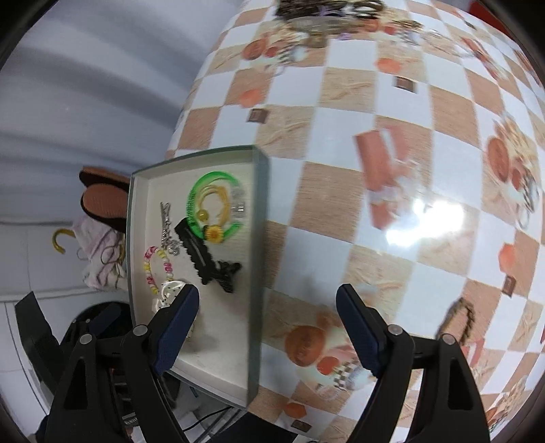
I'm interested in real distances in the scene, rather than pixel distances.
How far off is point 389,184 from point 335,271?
9.6cm

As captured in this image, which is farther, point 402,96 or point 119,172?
point 119,172

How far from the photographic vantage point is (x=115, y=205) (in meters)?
0.436

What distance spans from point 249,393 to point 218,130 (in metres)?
0.323

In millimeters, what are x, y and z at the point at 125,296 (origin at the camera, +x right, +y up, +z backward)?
(-543, -245, -647)

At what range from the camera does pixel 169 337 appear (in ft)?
0.243

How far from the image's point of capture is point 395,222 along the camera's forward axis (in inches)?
6.38

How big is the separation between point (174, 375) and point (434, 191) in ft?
1.264

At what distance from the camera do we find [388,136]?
0.163 meters

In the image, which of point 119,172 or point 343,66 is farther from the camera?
point 119,172

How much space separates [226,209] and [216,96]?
170 millimetres

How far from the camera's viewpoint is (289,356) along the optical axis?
0.655ft

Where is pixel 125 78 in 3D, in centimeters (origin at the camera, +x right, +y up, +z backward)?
(-28.5, 31.0, -26.2)

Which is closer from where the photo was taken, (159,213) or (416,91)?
(416,91)

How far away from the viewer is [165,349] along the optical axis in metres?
0.068

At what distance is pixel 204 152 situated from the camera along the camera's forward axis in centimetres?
20.5

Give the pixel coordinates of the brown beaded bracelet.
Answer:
[458, 319]

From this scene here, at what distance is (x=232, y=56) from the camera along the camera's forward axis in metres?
0.239
